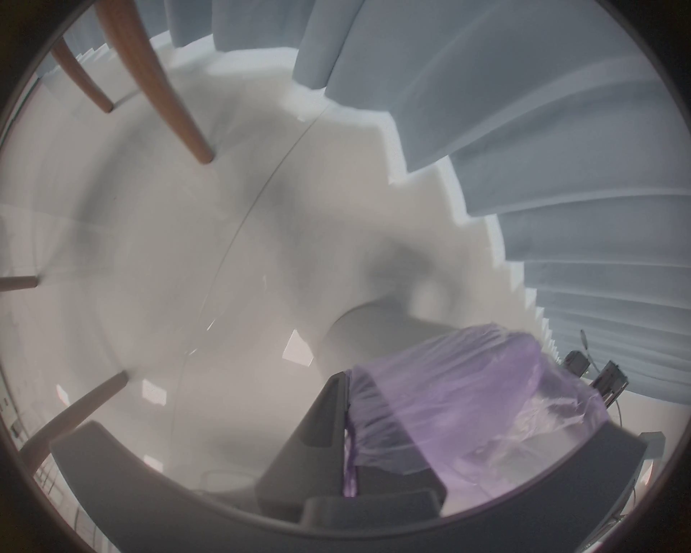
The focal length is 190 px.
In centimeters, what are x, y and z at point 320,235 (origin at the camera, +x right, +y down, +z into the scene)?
(-3.8, -6.5, 29.2)

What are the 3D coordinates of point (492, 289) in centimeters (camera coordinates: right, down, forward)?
(43.2, 3.6, 45.5)

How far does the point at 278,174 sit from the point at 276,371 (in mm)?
322

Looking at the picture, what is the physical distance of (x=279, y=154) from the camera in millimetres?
259

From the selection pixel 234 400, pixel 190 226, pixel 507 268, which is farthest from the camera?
pixel 507 268

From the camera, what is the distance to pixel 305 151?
10.76 inches

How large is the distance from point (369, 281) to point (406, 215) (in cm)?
15.2

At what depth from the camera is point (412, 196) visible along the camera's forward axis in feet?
1.138

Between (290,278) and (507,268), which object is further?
(507,268)

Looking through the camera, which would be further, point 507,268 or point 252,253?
point 507,268

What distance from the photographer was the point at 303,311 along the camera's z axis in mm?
291

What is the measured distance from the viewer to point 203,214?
0.229m

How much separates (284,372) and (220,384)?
115mm

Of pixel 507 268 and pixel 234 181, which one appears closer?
pixel 234 181

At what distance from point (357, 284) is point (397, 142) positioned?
1.006 ft

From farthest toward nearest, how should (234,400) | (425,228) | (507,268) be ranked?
(507,268)
(425,228)
(234,400)

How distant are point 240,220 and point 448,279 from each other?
427 millimetres

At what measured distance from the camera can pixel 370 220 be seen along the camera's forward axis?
1.046 ft

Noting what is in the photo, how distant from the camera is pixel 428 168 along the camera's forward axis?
1.180 ft

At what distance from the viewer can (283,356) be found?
0.933 ft

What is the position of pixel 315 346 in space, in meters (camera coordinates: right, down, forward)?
(-0.049, 0.117, 0.301)

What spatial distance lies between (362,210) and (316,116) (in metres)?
0.199

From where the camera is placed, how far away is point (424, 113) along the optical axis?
22.7cm
